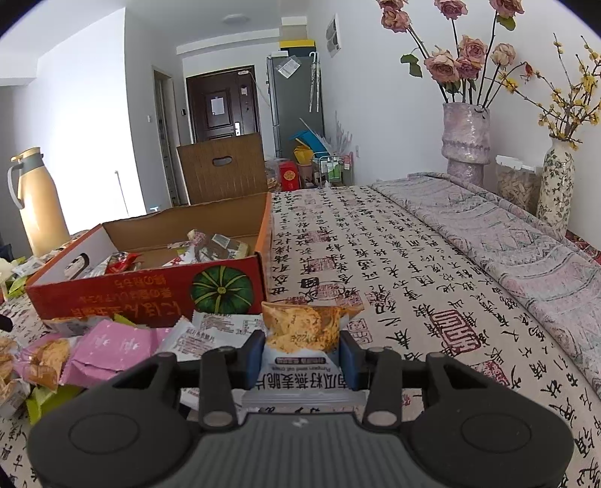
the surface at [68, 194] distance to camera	86.6 in
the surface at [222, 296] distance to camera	9.4 in
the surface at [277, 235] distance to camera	17.4 in
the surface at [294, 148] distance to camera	109.6 in
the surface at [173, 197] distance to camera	131.0 in
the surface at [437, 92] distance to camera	29.5 in
